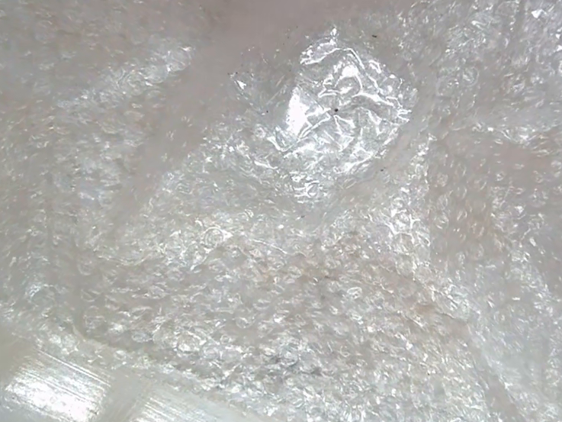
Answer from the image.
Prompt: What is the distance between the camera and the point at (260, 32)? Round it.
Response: Estimated at 24 cm.

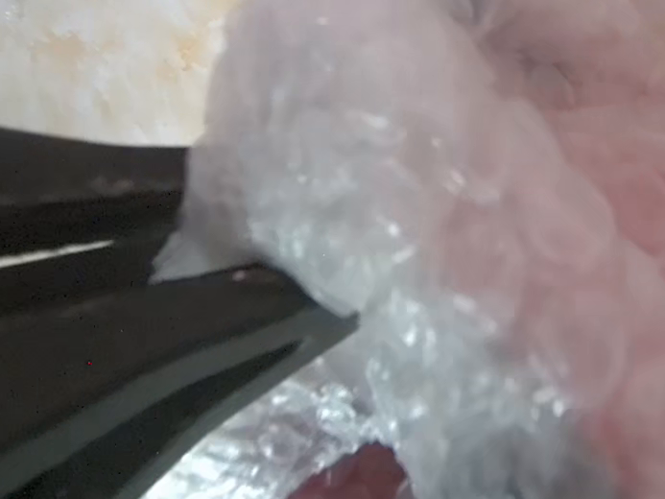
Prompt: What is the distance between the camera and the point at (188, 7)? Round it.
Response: Estimated at 24 cm.

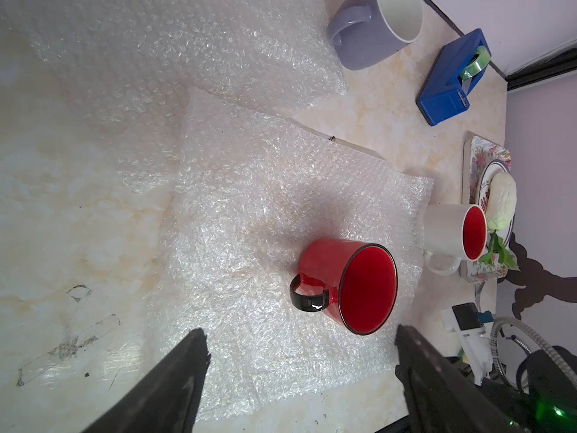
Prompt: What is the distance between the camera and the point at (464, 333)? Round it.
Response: Estimated at 34 cm.

